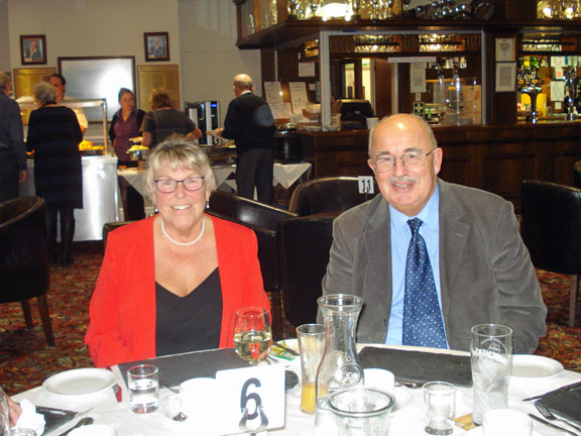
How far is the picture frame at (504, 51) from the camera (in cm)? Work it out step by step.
Endpoints: (505, 38), (505, 61)
True size: about 28.6 cm
Size in pixels = 61 - 38 = 23 px
Focal length: about 670 px
Depth = focal length * true size / size in pixels = 670 * 28.6 / 23 = 833.1 cm
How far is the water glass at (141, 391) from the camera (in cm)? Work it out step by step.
Endpoints: (142, 363), (145, 413)
True size: about 10.9 cm
Size in pixels = sqrt((145 - 142)^2 + (413 - 363)^2) = 50 px
Depth = focal length * true size / size in pixels = 670 * 10.9 / 50 = 146.1 cm
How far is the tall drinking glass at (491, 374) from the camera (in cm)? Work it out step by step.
Endpoints: (480, 324), (480, 425)
True size: about 20.3 cm
Size in pixels = 425 - 324 = 101 px
Depth = focal length * true size / size in pixels = 670 * 20.3 / 101 = 134.7 cm
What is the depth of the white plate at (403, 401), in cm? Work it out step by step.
Endpoints: (398, 386), (398, 411)
True size: about 5.3 cm
Size in pixels = 411 - 386 = 25 px
Depth = focal length * true size / size in pixels = 670 * 5.3 / 25 = 142.0 cm
